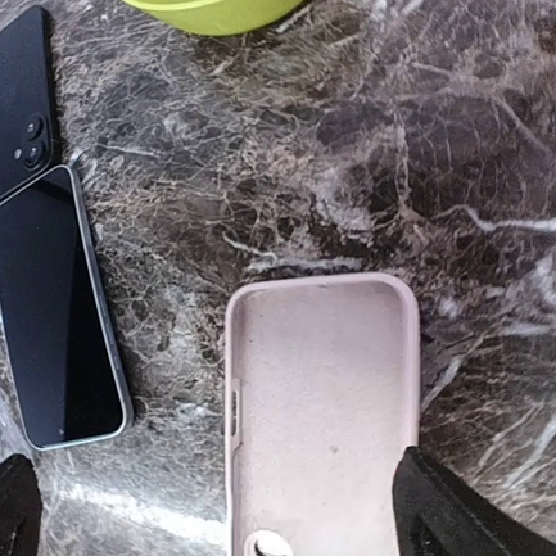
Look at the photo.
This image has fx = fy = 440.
> If you swept your gaze across the photo from one side edge to the other, which edge, right or left, should you start from to reach the black phone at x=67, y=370 as early as possible?
left
> Relative to the black phone, is the camera's pointing error a leftward one?
no
